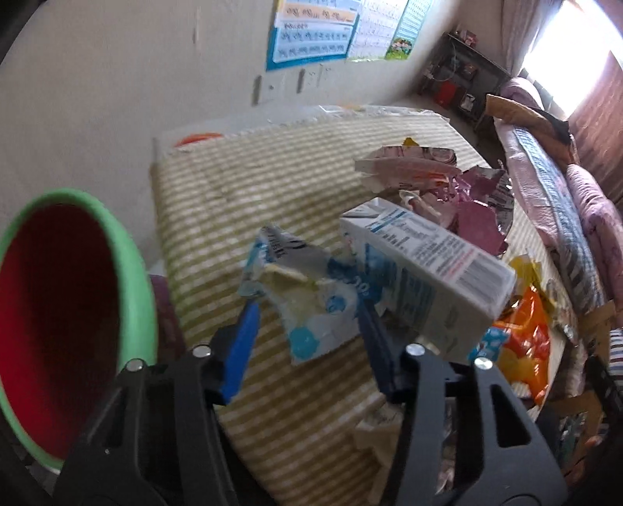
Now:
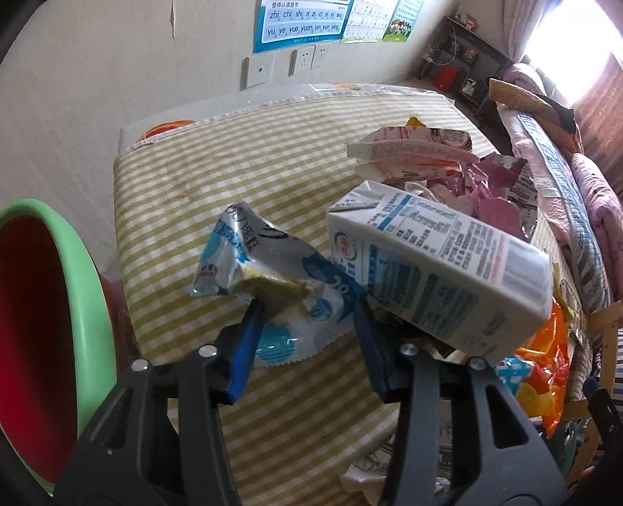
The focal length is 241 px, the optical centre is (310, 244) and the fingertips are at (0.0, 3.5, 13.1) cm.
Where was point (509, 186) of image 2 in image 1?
[489, 193]
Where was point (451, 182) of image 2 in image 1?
[440, 191]
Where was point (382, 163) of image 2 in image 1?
[382, 176]
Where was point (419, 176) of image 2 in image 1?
[413, 186]
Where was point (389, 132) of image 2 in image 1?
[388, 151]
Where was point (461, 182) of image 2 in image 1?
[447, 191]
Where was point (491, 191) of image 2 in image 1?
[472, 197]
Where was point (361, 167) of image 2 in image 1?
[366, 179]
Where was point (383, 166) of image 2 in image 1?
[383, 178]
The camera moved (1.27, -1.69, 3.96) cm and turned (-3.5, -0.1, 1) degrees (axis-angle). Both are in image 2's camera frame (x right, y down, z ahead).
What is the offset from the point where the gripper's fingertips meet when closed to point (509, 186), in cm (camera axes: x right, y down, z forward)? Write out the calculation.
Same point in image 1: (489, 193)
Lens distortion: too large to triangulate
Depth ~ 14.3 cm
Right of the camera ~ 16.4 cm
Down from the camera ~ -4.8 cm
Offset = (right, down, depth) - fingertips = (16.4, -4.8, 14.3) - (0.0, 3.5, 13.1) = (16.4, -8.3, 1.2) cm
Would closing now pinch that exact spot? no
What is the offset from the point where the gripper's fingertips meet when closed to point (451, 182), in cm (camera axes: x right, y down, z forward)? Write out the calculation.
Same point in image 1: (440, 191)
Lens distortion: too large to triangulate
Depth ~ 15.3 cm
Right of the camera ~ 10.5 cm
Down from the camera ~ -4.6 cm
Offset = (right, down, depth) - fingertips = (10.5, -4.6, 15.3) - (0.0, 3.5, 13.1) = (10.5, -8.1, 2.2) cm
Would closing now pinch that exact spot? no
